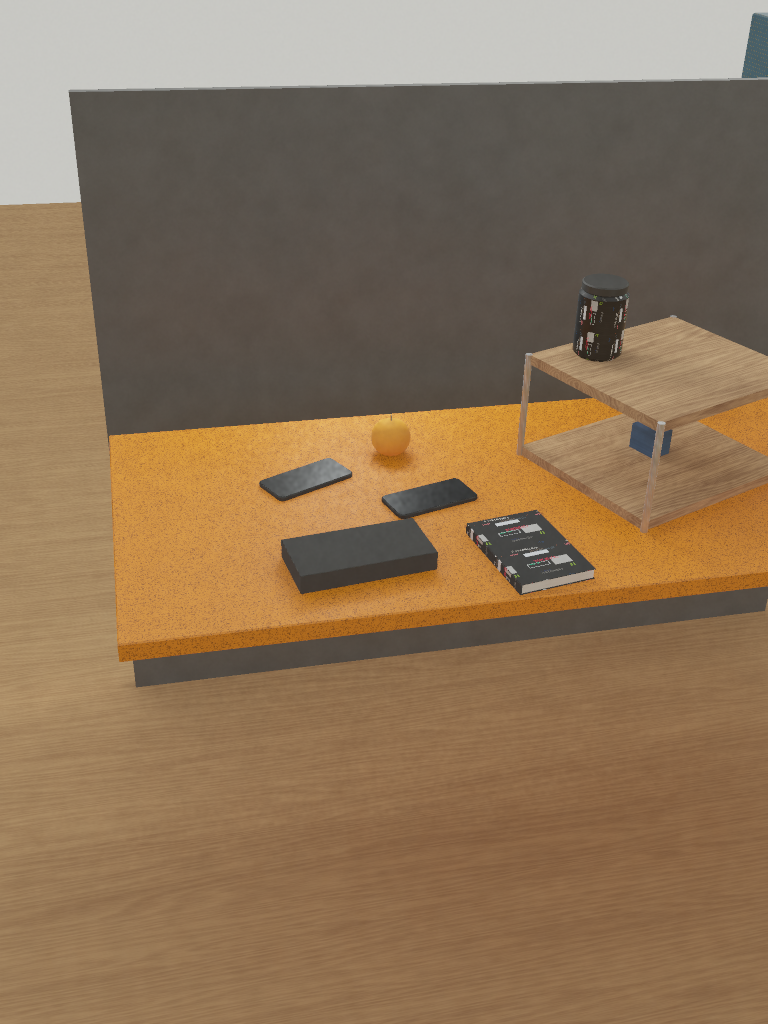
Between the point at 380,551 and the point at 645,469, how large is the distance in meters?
0.527

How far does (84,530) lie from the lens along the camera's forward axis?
3.120 m

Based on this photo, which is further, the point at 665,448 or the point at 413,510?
the point at 665,448

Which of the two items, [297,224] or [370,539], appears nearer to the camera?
[370,539]

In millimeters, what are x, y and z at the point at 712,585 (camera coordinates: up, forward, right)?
(-107, 1649, 477)

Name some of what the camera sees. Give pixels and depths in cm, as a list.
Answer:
- box (358, 555): 161.1 cm

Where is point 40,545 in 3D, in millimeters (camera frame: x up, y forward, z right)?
(-90, 3050, -924)

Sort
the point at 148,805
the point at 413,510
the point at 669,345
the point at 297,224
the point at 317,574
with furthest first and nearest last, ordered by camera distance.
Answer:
1. the point at 148,805
2. the point at 297,224
3. the point at 669,345
4. the point at 413,510
5. the point at 317,574

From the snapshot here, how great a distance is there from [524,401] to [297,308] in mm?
535

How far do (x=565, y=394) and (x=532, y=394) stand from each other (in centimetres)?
7.5

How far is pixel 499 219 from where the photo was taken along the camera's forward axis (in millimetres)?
2183

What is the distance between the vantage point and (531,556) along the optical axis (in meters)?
1.644

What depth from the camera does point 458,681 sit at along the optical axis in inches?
102.34

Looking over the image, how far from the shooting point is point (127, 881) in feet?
6.833

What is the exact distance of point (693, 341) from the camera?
6.314 feet

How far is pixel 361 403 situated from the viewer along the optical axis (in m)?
2.318

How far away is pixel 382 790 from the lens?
229.7 cm

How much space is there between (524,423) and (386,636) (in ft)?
2.872
